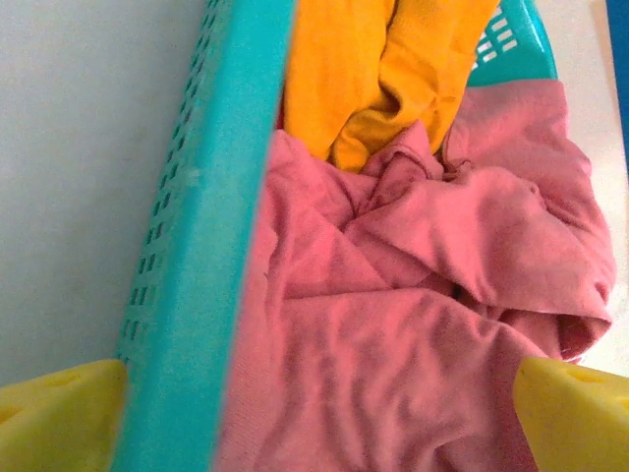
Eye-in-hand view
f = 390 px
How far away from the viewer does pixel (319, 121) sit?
about 172 millimeters
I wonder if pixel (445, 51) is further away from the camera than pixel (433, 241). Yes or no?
yes
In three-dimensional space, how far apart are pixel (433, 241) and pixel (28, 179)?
about 155 millimeters
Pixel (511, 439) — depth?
about 154 millimeters
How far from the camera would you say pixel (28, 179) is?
about 127 millimeters
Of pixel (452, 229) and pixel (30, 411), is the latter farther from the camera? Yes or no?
no
